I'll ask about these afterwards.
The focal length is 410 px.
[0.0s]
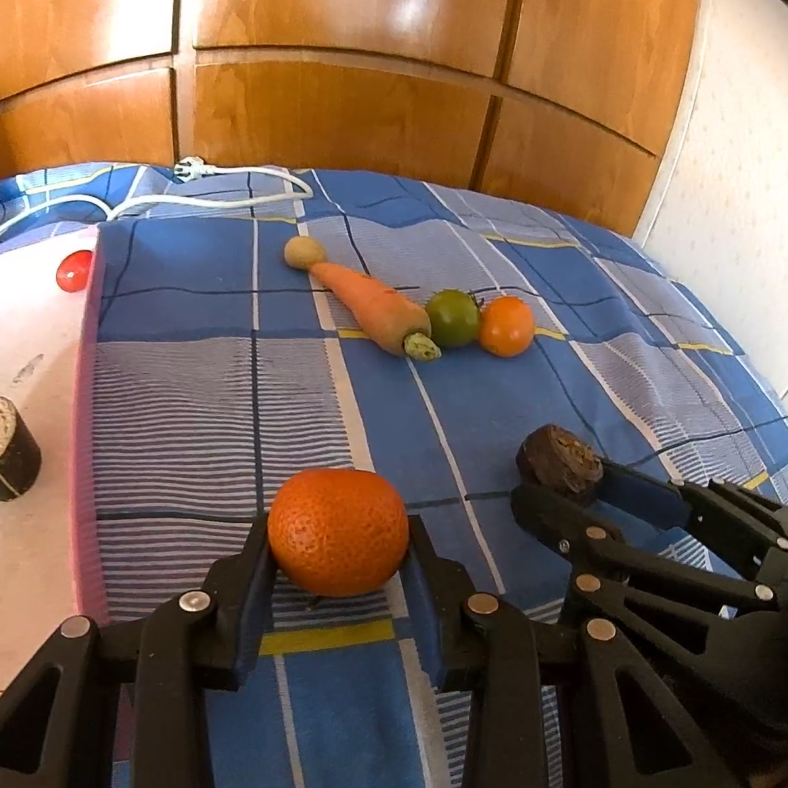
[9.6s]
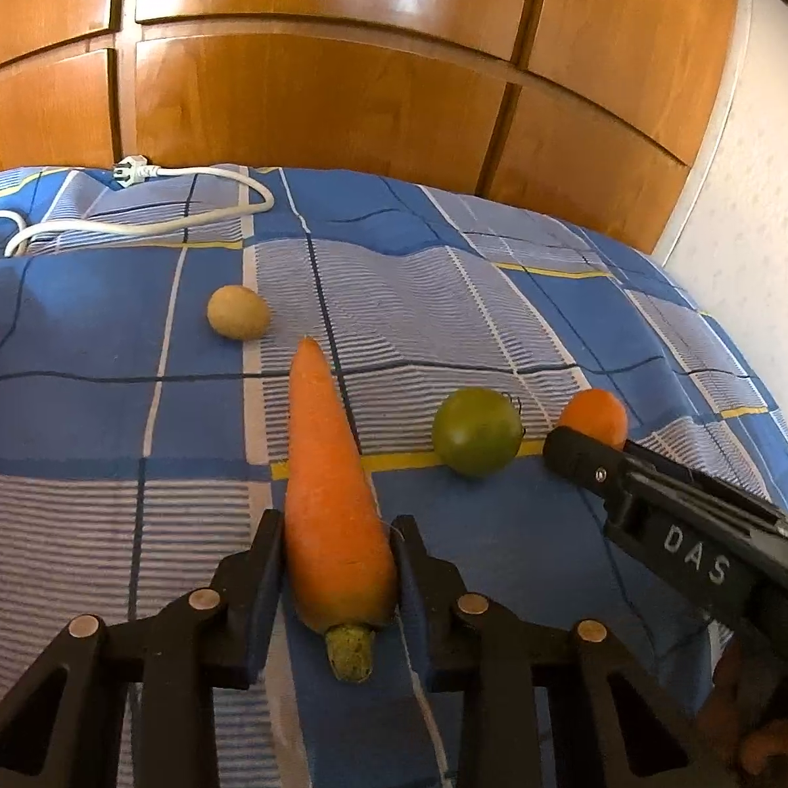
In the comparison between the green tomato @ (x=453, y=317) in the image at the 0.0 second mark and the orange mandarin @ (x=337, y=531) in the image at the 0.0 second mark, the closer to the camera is the orange mandarin.
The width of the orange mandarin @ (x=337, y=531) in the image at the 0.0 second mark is 3.7 cm.
